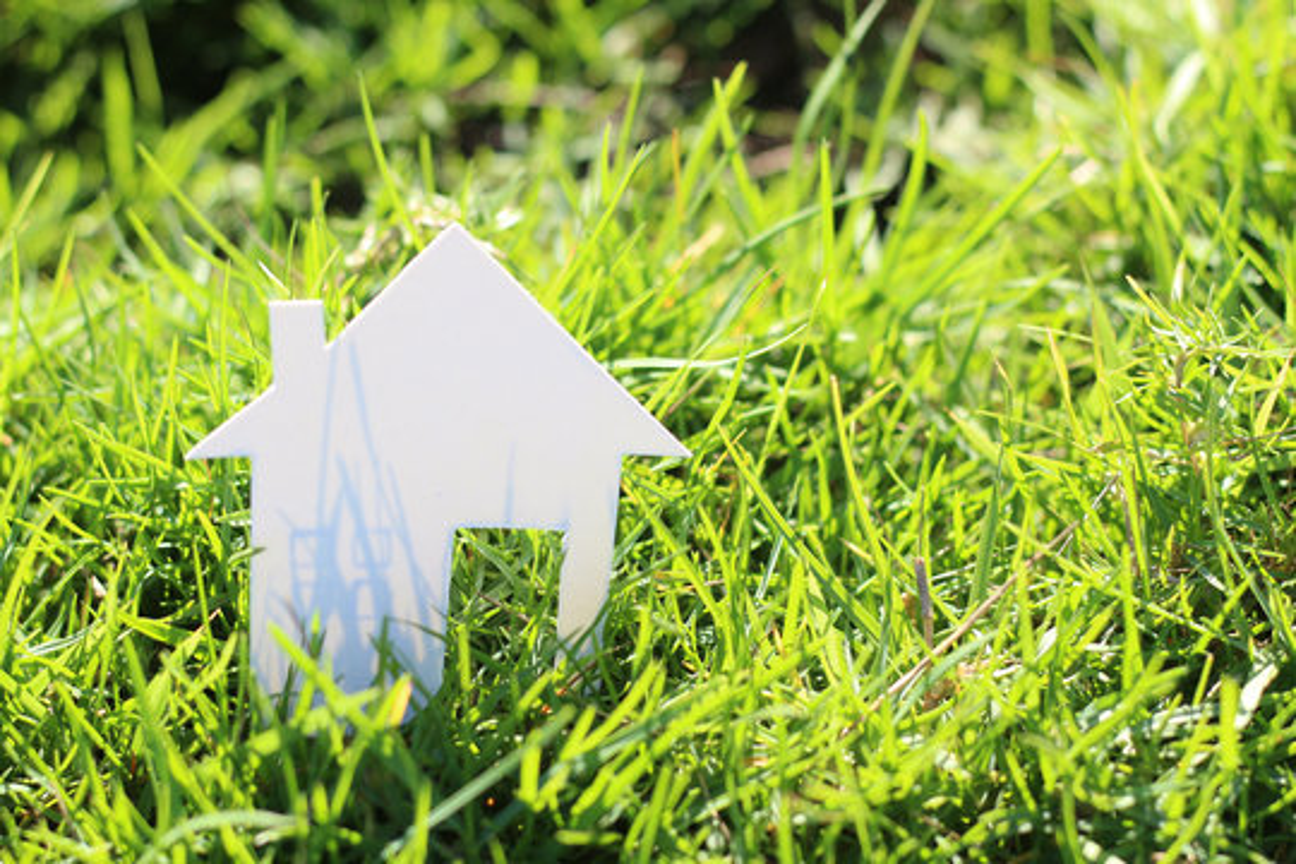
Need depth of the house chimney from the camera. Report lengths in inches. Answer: 11.7
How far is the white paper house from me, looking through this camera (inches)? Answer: 12.1
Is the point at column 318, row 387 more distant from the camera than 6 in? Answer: Yep.
